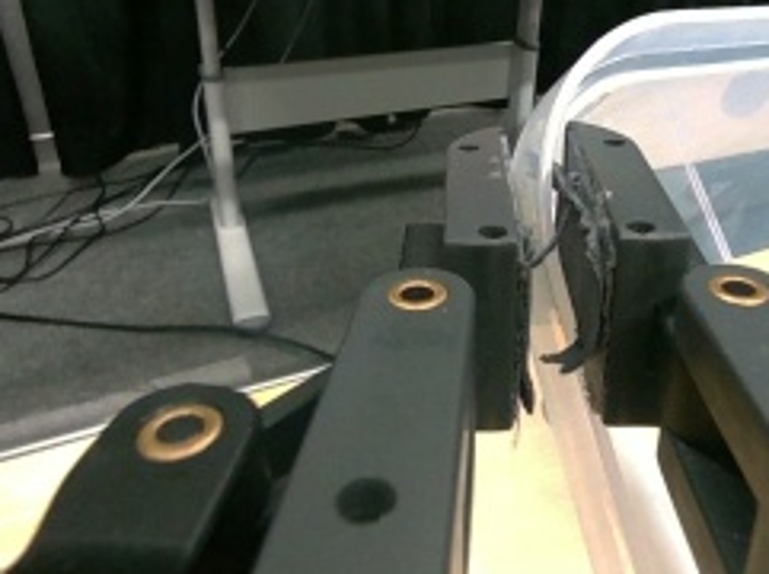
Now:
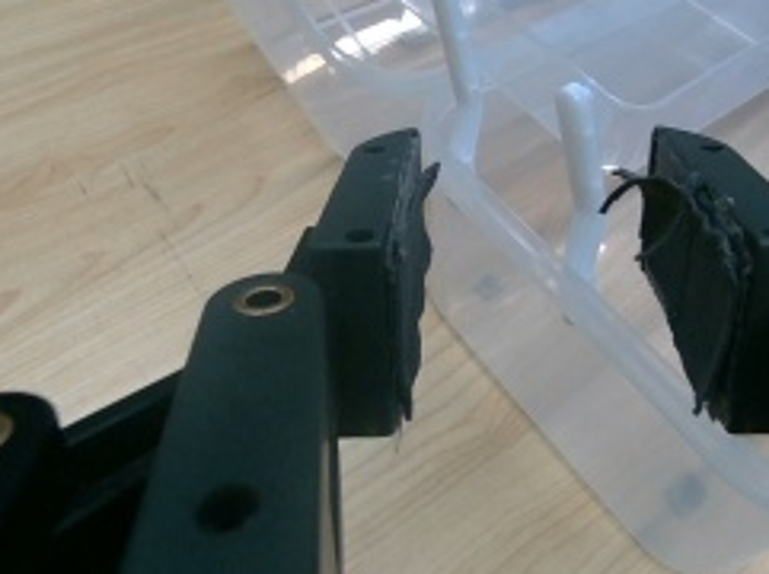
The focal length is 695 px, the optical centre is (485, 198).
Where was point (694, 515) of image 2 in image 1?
out of view
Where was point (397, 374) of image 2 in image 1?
on the gripper
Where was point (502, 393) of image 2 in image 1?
out of view
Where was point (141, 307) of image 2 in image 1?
out of view
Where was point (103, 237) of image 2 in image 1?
out of view
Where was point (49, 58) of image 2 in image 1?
out of view
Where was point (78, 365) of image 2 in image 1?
out of view
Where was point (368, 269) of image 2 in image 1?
on the gripper
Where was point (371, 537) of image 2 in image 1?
out of view
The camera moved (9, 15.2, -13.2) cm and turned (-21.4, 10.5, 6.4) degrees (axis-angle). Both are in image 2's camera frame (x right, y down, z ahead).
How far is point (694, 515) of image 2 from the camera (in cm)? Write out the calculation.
In image 1: out of view, so can't triangulate
Estimated depth ≈ 22.0 cm
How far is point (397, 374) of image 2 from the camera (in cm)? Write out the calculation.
In image 1: it moves with the camera, so can't triangulate
Estimated depth ≈ 8.5 cm
